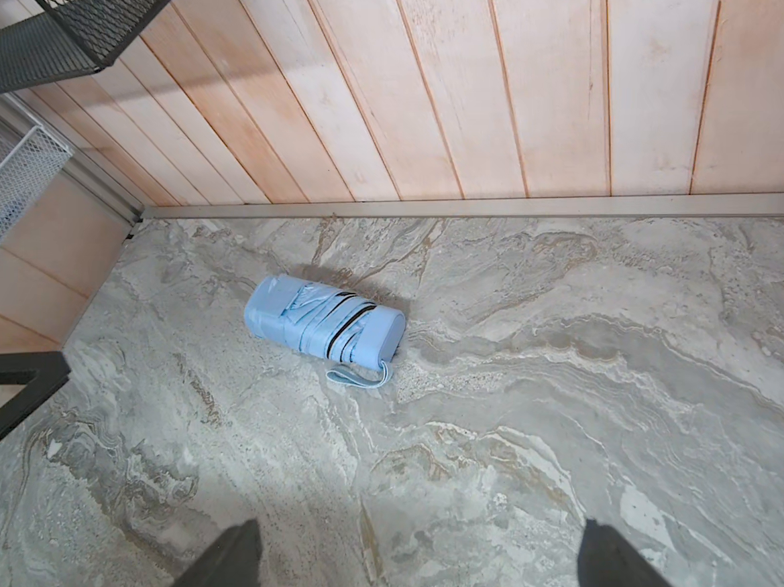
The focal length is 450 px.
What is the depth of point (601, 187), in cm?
42.2
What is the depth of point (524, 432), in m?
0.332
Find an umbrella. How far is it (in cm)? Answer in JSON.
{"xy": [324, 327], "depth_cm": 40.5}
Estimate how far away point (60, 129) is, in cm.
63.1
